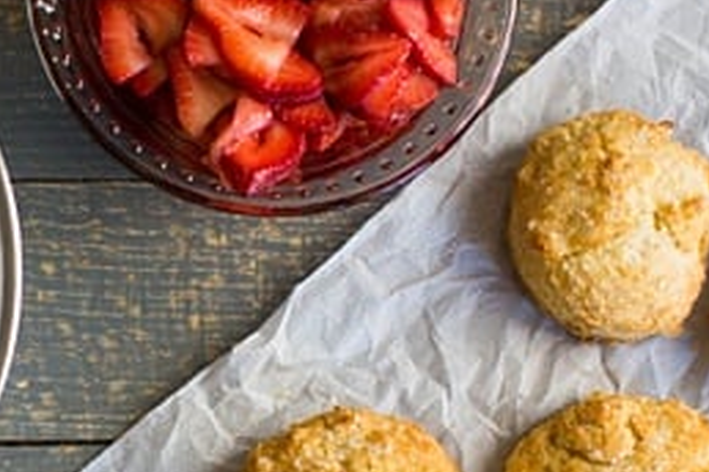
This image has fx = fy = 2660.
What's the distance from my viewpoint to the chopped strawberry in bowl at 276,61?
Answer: I'd estimate 718 millimeters.
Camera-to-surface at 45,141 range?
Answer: It's roughly 774 millimeters from the lens.
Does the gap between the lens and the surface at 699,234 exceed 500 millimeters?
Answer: Yes.
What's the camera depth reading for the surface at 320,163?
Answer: 745 millimeters from the camera.
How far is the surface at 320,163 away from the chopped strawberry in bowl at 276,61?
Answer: About 39 millimeters apart.
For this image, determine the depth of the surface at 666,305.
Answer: The depth is 759 millimeters.
